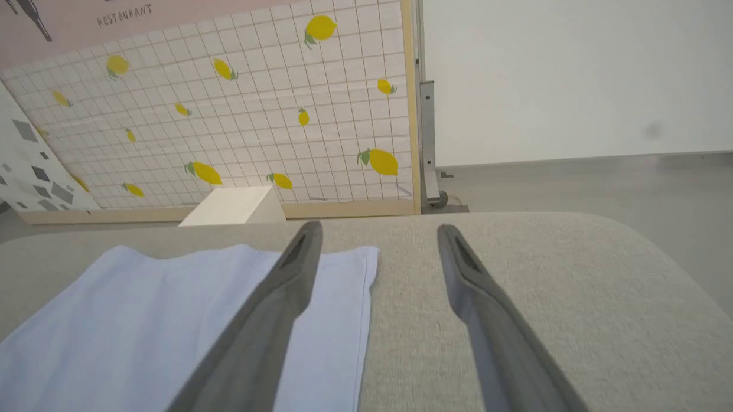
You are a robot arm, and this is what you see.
what's the real distance the spot at (674, 356) to the spot at (367, 108)
roughly 71.1 centimeters
Distance of the spot at (645, 56) from the lens?
roughly 76.2 centimeters
What's the distance to the spot at (50, 349) from the camera position?
roughly 27.1 centimeters
So which is further, the spot at (674, 356) or the spot at (527, 111)?
the spot at (527, 111)
Identify whichever of the spot at (367, 58) and the spot at (98, 116) lies farther from the camera.
the spot at (98, 116)
The spot at (367, 108) — depth?
roughly 76.7 centimeters
Next, the distance between the spot at (645, 56) and the spot at (367, 58).
roughly 77.8 centimeters
